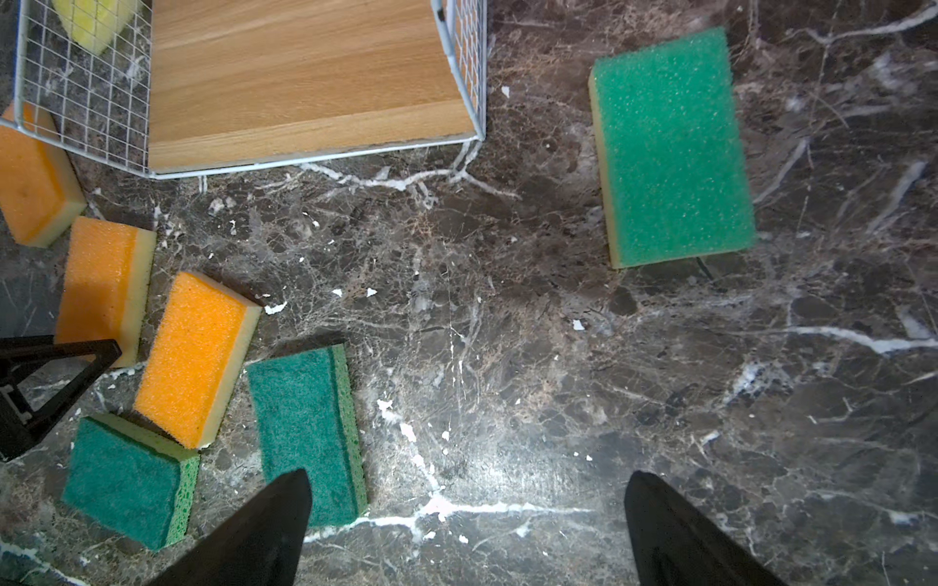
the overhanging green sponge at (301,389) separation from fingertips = 7.3 inches
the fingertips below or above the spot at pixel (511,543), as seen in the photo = above
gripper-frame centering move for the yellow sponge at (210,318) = 8.0 inches to the left; 1.5 inches down
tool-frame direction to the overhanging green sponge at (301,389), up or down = down
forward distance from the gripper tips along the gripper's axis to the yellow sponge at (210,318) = 6.4 inches
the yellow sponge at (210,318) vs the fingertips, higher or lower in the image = higher
